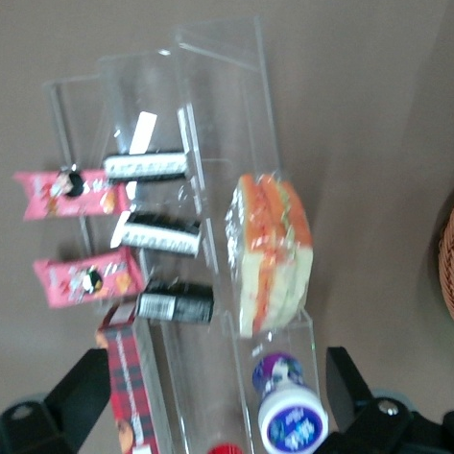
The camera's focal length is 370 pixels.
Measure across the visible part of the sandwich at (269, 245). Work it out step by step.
Physical span: about 14.5 cm
Edge pixels: (262, 174), (278, 328)
Span in pixels = sqrt((278 - 262)^2 + (328 - 174)^2) = 155 px
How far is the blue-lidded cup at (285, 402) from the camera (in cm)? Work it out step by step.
Physical span: about 4.8 cm
Edge pixels: (259, 406), (318, 399)
Span in pixels = sqrt((318 - 259)^2 + (406 - 399)^2) = 59 px
Depth = focal length * physical span / span in pixels = 370 * 4.8 / 59 = 30.1 cm
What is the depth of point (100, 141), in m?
0.469
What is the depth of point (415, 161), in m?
0.505
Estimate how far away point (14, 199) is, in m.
0.471
